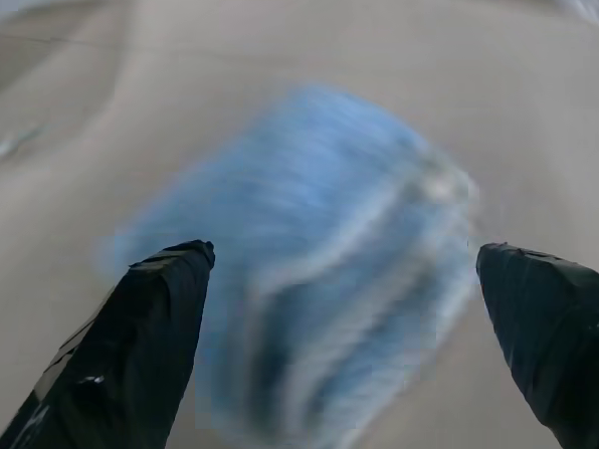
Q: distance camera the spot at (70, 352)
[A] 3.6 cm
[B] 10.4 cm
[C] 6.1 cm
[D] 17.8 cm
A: C
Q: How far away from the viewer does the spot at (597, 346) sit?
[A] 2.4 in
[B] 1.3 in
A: A
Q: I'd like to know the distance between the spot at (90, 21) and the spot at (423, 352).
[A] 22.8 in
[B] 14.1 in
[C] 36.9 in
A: B
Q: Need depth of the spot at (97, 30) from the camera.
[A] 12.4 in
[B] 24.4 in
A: A
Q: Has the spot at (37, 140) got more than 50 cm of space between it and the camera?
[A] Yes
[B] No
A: B
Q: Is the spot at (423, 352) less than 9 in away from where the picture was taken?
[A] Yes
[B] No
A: A
